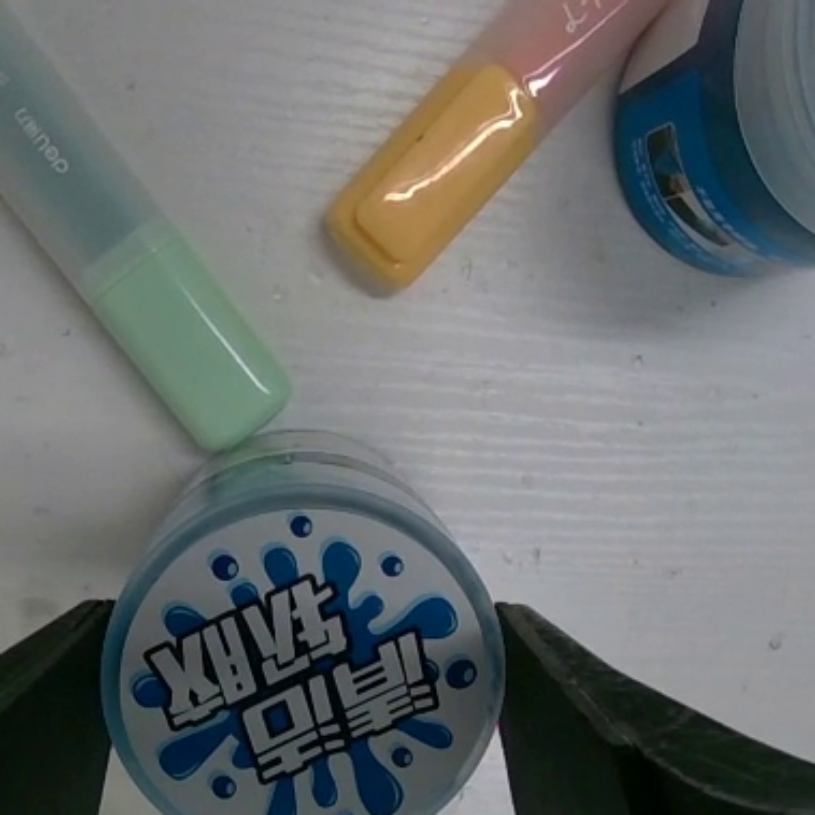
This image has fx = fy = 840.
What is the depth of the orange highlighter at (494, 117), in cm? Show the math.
Physical size ≈ 2.3 cm
Endpoints: (448, 74), (531, 152)
Size in the image = √((531 - 448)² + (152 - 74)²) = 114 px
Distance from the camera = focal length × physical size / size in the image = 840 × 2.3 / 114 = 16.9 cm
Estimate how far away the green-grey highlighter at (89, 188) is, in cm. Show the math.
Physical size ≈ 2.3 cm
Endpoints: (35, 231), (123, 162)
Size in the image = √((123 - 35)² + (231 - 162)²) = 112 px
Distance from the camera = focal length × physical size / size in the image = 840 × 2.3 / 112 = 17.2 cm
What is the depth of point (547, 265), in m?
0.19
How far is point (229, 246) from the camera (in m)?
0.18
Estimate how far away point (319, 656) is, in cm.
13.1
